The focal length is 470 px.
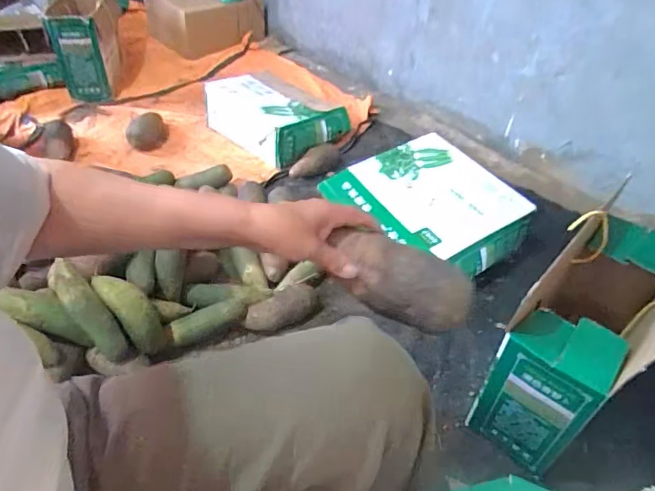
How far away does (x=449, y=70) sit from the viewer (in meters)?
1.415

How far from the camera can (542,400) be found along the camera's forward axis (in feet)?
2.162

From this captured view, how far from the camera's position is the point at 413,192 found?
1.089m

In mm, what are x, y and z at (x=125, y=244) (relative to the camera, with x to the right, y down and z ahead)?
(-178, -1, 414)

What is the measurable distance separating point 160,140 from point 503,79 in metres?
0.974

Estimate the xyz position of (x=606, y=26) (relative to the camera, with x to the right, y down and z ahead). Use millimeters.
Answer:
(612, -481, 1057)

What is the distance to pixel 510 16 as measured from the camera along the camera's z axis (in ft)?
3.896

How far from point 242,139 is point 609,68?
91.8cm

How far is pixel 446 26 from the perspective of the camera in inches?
52.59

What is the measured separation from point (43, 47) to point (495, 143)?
1322mm

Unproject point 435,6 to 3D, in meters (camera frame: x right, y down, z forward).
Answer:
(0.298, -0.665, 1.326)

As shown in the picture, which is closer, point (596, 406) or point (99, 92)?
point (596, 406)

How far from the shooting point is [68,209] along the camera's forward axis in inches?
15.51

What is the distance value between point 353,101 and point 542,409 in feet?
3.848

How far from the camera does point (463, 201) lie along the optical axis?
1043mm

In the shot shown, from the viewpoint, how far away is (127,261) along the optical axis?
84.2 cm

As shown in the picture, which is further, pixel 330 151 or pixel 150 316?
pixel 330 151

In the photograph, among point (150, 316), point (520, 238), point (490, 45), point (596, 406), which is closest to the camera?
point (596, 406)

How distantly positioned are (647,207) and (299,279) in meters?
0.858

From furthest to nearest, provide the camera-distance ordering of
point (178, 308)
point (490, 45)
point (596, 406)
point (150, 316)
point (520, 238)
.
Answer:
point (490, 45) > point (520, 238) > point (178, 308) > point (150, 316) > point (596, 406)

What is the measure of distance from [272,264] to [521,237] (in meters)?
0.533

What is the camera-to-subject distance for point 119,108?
1420 mm

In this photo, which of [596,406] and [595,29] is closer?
[596,406]
